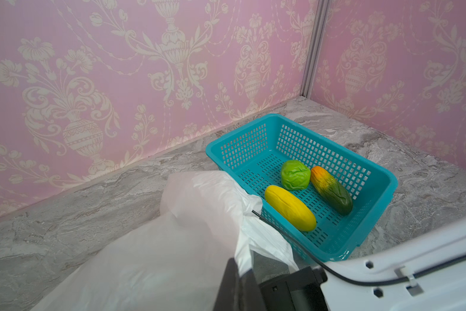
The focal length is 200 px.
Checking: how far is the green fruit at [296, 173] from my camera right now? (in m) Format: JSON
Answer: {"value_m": 0.478}
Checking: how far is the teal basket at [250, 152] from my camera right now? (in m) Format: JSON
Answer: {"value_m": 0.587}
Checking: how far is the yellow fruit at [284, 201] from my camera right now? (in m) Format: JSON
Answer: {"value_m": 0.425}
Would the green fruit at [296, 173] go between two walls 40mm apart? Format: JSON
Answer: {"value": false}
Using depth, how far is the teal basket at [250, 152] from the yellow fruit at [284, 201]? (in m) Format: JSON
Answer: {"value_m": 0.199}
